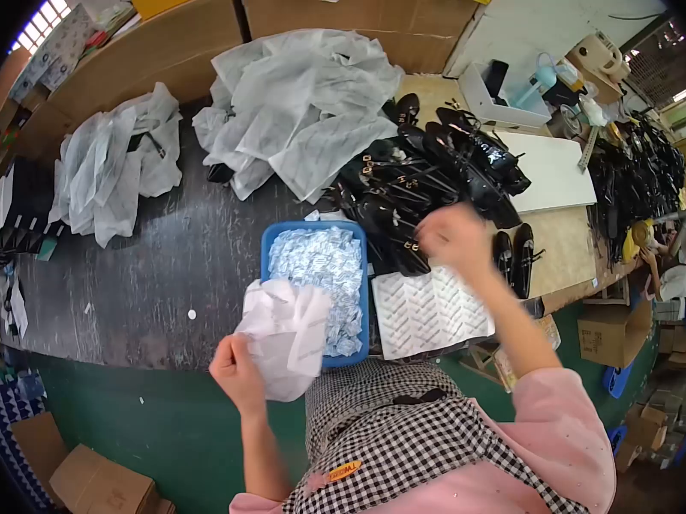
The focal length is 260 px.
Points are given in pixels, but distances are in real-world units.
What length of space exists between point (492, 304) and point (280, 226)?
0.47 meters

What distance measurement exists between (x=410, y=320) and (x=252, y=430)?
1.544ft

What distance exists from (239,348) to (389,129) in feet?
1.89

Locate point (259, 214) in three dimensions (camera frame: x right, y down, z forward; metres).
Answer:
(-0.227, -0.116, 0.681)

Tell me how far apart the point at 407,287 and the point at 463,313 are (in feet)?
0.58

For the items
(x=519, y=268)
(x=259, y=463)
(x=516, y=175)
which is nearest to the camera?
(x=259, y=463)

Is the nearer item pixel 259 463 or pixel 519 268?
pixel 259 463

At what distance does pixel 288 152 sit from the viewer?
0.58 m

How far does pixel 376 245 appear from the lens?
0.64 metres

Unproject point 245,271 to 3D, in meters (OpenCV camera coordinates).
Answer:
(-0.255, 0.037, 0.660)

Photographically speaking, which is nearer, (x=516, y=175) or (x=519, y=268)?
(x=516, y=175)

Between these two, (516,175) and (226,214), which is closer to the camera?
(516,175)

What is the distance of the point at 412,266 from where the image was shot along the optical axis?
602 mm

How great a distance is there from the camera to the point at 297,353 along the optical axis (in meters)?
0.32

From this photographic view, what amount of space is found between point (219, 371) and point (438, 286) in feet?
1.76

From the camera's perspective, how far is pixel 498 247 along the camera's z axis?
2.164 feet

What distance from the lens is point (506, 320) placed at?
12.58 inches

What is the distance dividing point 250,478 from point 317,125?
727 mm

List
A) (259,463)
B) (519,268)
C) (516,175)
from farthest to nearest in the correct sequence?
(519,268) > (516,175) > (259,463)

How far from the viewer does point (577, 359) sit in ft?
4.72

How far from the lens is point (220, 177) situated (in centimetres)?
66.5

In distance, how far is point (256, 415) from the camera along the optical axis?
300 mm

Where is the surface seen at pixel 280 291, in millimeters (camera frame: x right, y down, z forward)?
(-91, 51, 378)
